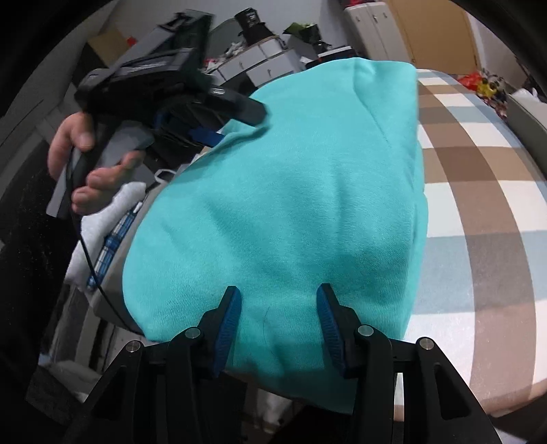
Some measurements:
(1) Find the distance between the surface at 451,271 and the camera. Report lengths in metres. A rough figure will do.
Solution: Approx. 0.12 m.
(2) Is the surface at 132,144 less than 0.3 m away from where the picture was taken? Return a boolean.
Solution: True
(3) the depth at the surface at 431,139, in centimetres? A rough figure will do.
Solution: Approx. 21 cm.
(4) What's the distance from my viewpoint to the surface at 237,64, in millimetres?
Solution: Approx. 1129 mm.
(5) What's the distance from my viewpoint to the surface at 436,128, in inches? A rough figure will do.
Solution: Approx. 8 in.
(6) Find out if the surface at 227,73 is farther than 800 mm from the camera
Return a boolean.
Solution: True
